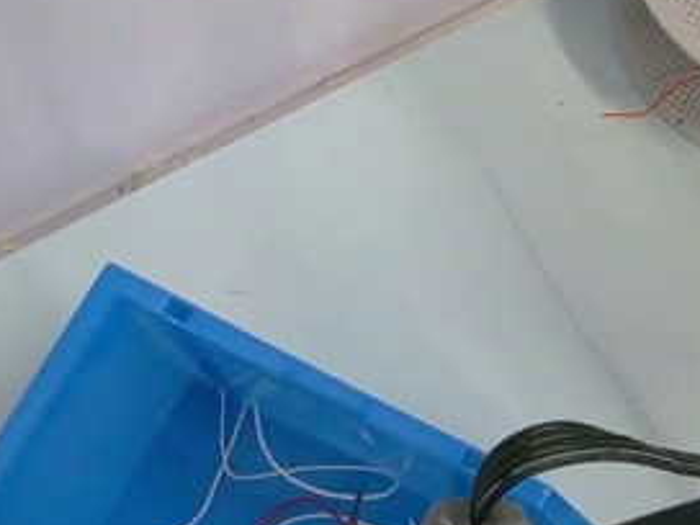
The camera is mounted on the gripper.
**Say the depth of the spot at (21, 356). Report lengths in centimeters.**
54.0 centimeters, roughly.

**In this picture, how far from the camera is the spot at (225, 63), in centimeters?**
The spot at (225, 63) sits about 53.4 centimeters away.

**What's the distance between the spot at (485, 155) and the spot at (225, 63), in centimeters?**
Looks like 14.1 centimeters.

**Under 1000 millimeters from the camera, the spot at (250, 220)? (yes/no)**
yes

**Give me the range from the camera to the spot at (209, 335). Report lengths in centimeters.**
The depth is 41.5 centimeters.

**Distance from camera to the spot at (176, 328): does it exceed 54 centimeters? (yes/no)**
no

